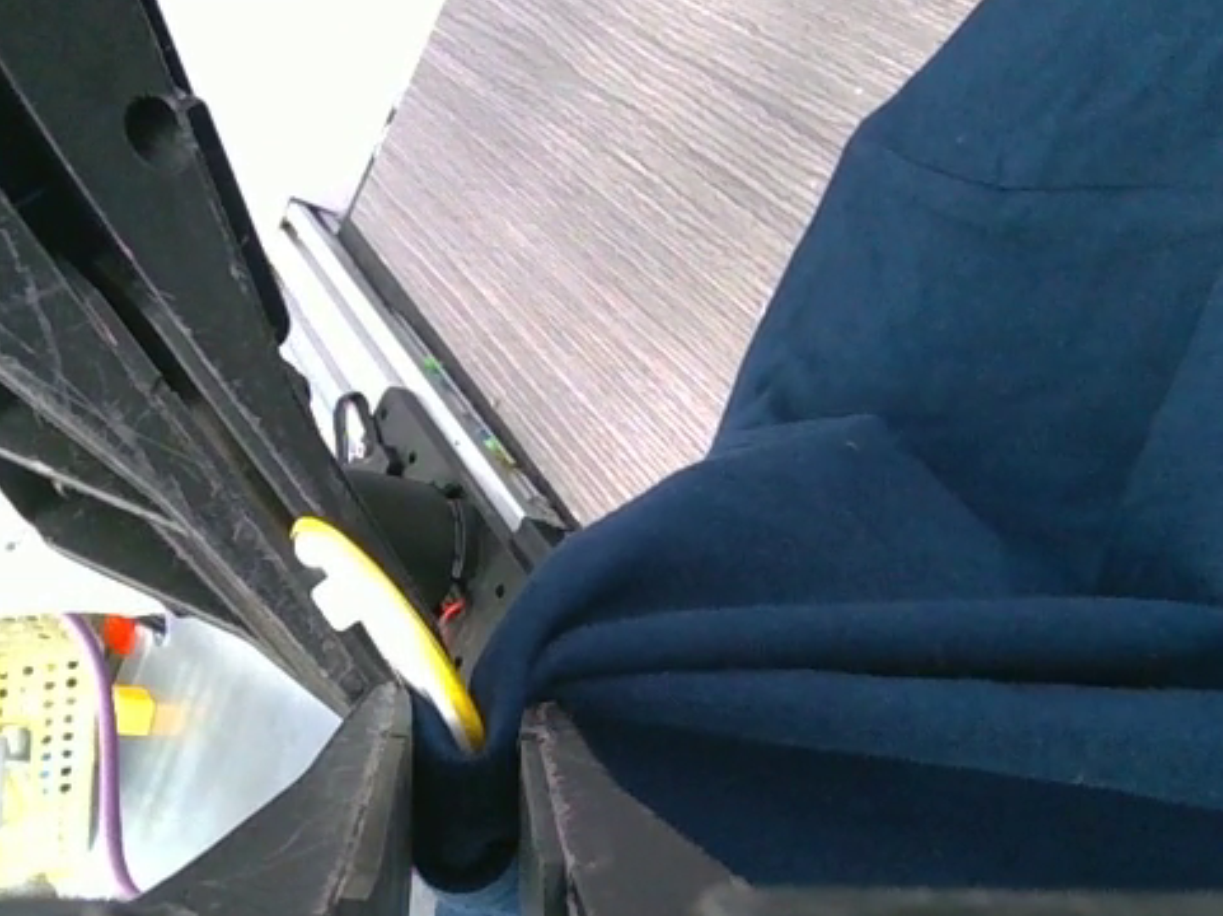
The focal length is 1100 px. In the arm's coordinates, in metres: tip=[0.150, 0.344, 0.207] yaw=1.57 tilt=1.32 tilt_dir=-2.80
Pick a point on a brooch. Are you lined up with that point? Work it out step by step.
Brooch: pixel (390, 619)
Going straight down, the gripper lands at: (1110, 793)
Gap right in the image: about 0.006 m (measured in the arm's xy plane; from this camera angle, the point appears left of the landing spot)
Gap up in the image: about 0.010 m
Image right, in the arm's axes = (cos(yaw), sin(yaw)) = (cos(1.57), sin(1.57)) = (0.001, 1.000)
Image up, in the arm's axes = (-sin(yaw), cos(yaw)) = (-1.000, 0.001)
Move = gap right * image right + gap up * image up = 0.006 * (0.001, 1.000) + 0.010 * (-1.000, 0.001) = (-0.010, 0.006) m
New position = tip + move = (0.150, 0.344) + (-0.010, 0.006) = (0.140, 0.350) m
Length of the move = sqrt((-0.010)^2 + 0.006^2) = 0.012 m
Lined up (within 0.02 m)? 0.012 < 0.02, so yes
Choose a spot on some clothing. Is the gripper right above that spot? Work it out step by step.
Clothing: pixel (1061, 489)
Going straight down, the gripper lands at: (1110, 793)
Gap right in the image: about 0.000 m
Gap up in the image: about 0.075 m
Image right, in the arm's axes = (cos(yaw), sin(yaw)) = (cos(1.57), sin(1.57)) = (0.001, 1.000)
Image up, in the arm's axes = (-sin(yaw), cos(yaw)) = (-1.000, 0.001)
Move = gap right * image right + gap up * image up = 0.000 * (0.001, 1.000) + 0.075 * (-1.000, 0.001) = (-0.075, 0.000) m
New position = tip + move = (0.150, 0.344) + (-0.075, 0.000) = (0.075, 0.344) m
Length of the move = sqrt((-0.075)^2 + 0.000^2) = 0.075 m
Lined up (within 0.02 m)? 0.075 >= 0.02, so no
